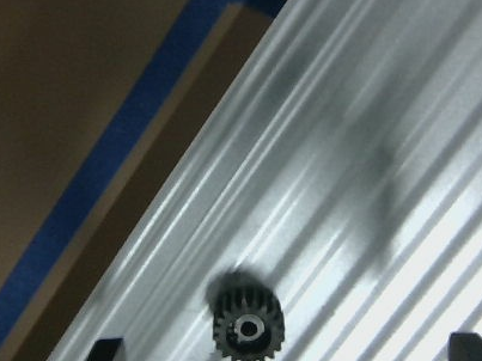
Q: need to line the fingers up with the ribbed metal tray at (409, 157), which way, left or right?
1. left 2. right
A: 2
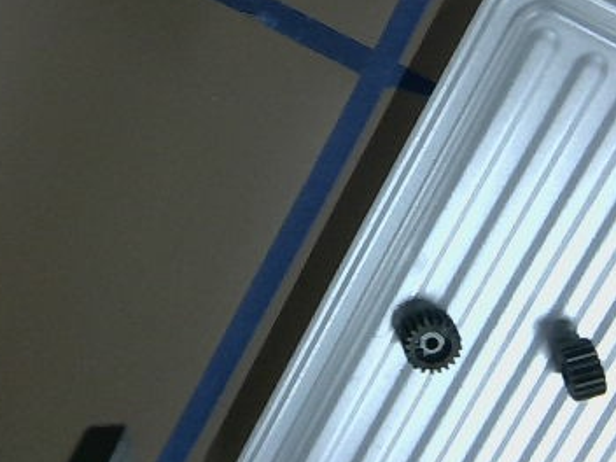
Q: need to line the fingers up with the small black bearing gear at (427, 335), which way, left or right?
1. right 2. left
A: 1
